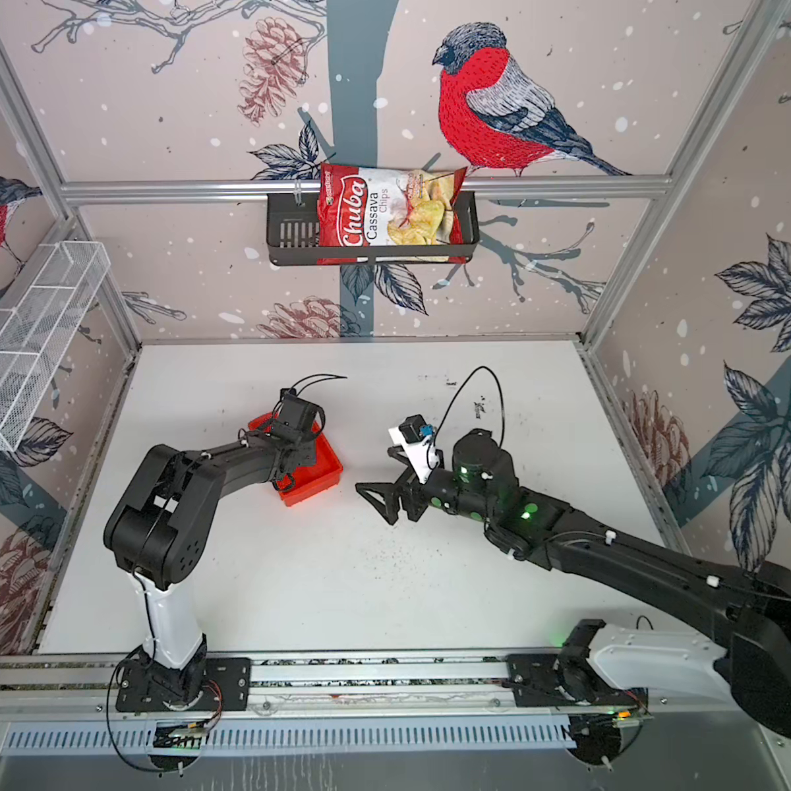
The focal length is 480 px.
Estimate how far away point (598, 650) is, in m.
0.627
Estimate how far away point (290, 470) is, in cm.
76.1
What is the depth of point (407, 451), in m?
0.681
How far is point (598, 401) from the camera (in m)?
1.121
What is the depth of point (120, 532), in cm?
51.1
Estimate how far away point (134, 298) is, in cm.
117.4
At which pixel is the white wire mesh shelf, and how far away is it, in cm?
(35, 327), 82.6 cm
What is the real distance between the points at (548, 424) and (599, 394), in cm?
17.9
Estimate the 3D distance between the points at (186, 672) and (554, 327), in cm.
112.1
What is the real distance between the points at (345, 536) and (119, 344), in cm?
77.2
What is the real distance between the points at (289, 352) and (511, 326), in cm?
58.8
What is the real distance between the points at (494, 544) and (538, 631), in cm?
32.4
